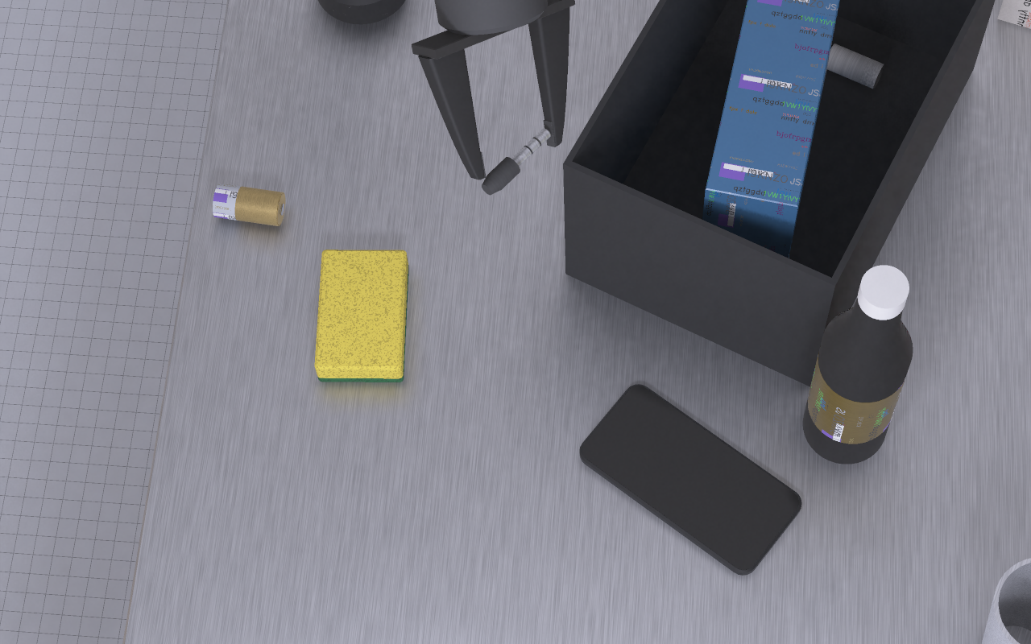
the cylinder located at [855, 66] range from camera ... 1.63 m
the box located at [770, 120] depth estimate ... 1.45 m
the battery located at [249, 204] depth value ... 1.60 m
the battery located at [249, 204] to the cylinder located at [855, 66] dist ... 0.47 m
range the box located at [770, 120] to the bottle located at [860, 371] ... 0.19 m
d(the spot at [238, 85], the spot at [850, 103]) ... 0.47 m
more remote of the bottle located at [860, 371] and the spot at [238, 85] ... the spot at [238, 85]
